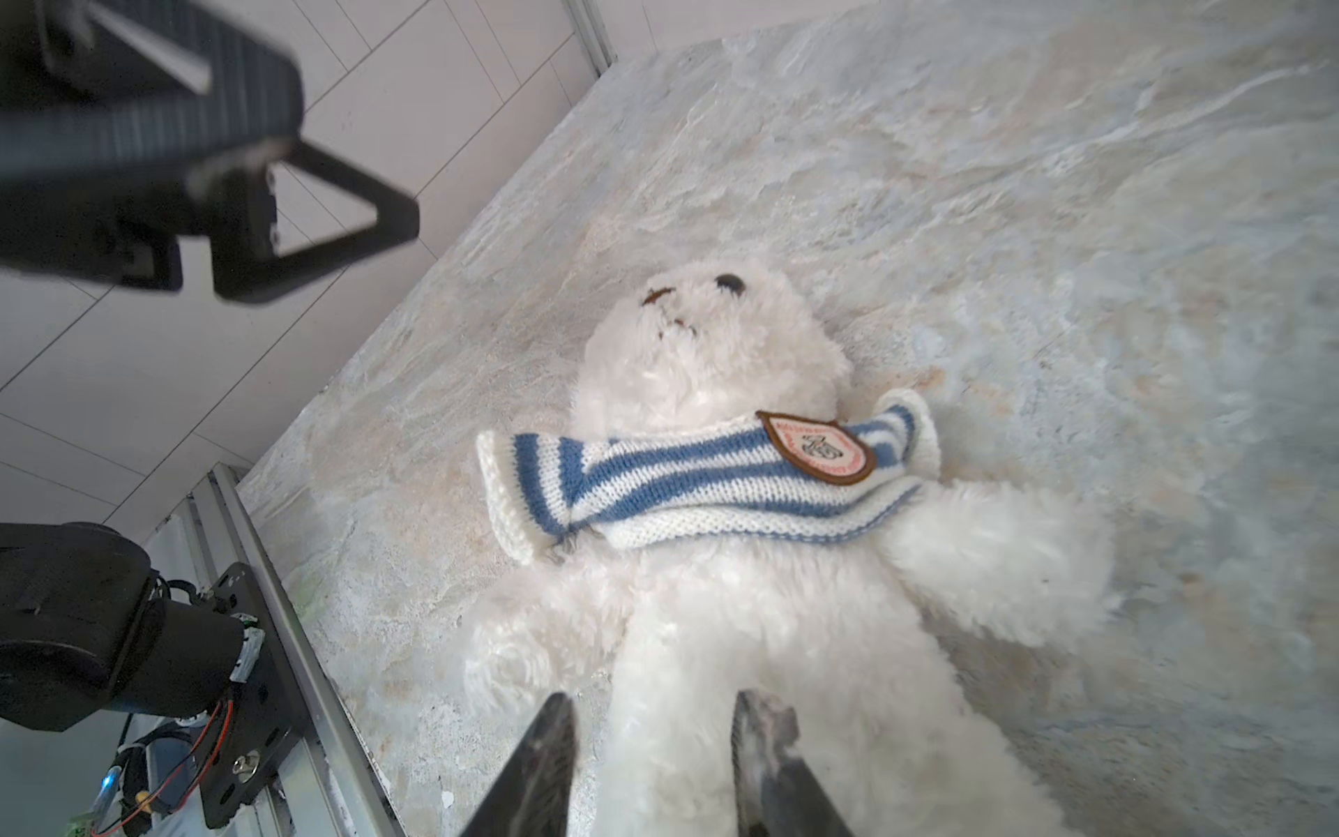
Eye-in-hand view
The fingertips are 126 millimetres off the work surface.
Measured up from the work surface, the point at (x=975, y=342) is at 0 millimetres.
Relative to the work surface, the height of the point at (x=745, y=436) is 93 millimetres.
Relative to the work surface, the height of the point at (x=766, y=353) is 85 millimetres.
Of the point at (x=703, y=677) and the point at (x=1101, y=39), the point at (x=703, y=677) is higher.
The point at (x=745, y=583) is 89 millimetres above the work surface.
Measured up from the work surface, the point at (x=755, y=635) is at 88 millimetres.
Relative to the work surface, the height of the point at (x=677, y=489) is 99 millimetres.
